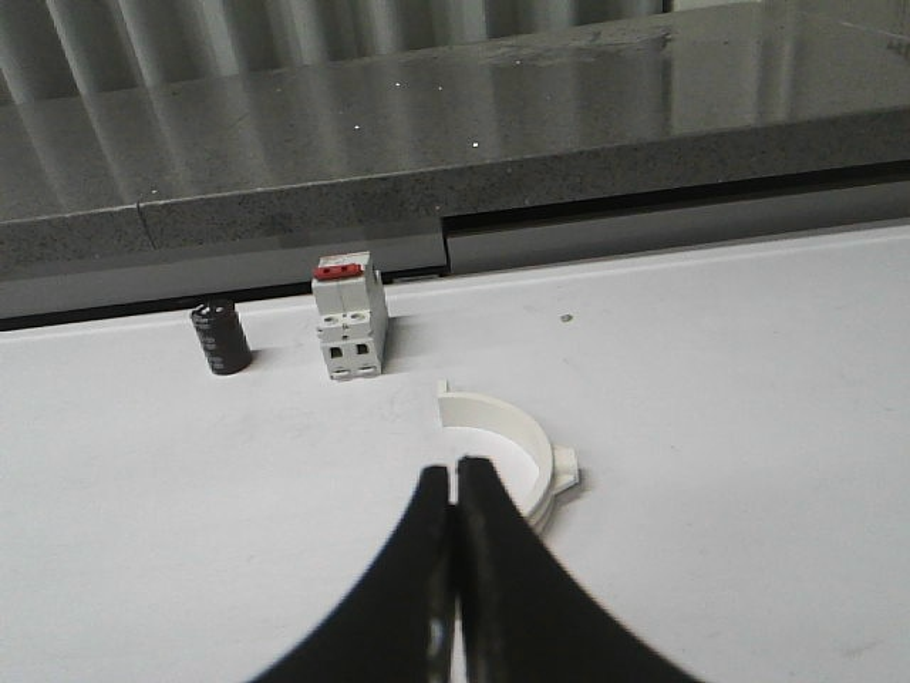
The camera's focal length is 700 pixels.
How wide is the black cylinder from the gripper's point of view? Report lengths in centimetres. Digits only.
Answer:
2.8
Checking: how far is the red switch from my camera right now? Report lengths in centimetres. Digits only.
Answer:
45.6
Along whichever side is longest, how long is the black cylinder? Report lengths in centimetres. Digits only.
Answer:
5.2
Please report the distance between the lens and the black cylinder. Report lengths in centimetres. Digits only.
Answer:
47.9
What's the straight distance from the red switch at (343, 271) over to the black cylinder at (216, 320)? Report lengths in centimetres. Digits only.
Answer:
9.8
